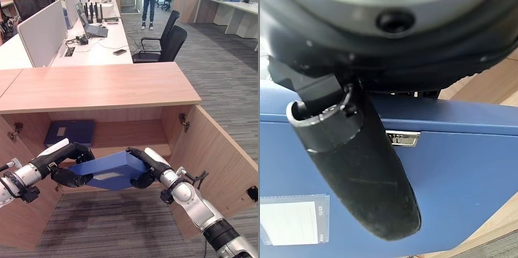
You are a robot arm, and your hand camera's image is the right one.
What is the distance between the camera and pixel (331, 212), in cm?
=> 12.7 cm
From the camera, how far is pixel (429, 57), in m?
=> 0.053 m
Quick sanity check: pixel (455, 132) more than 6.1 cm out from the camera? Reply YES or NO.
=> YES
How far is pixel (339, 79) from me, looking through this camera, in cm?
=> 6.1 cm
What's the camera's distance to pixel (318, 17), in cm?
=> 4.2 cm
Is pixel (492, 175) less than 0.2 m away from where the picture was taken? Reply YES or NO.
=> YES
